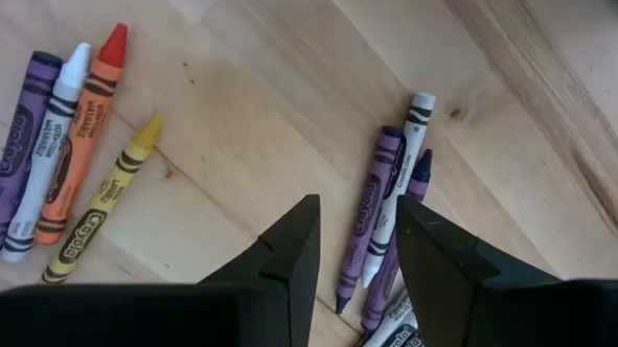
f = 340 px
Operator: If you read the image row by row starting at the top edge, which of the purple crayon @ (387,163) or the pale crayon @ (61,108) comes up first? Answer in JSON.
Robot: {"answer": "the pale crayon"}
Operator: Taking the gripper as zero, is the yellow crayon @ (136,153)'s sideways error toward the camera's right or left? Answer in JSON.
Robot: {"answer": "left"}
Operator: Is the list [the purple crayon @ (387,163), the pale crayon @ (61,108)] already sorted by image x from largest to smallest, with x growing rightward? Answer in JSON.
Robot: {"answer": "yes"}
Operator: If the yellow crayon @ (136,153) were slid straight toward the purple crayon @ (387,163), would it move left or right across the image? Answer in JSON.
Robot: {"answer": "right"}
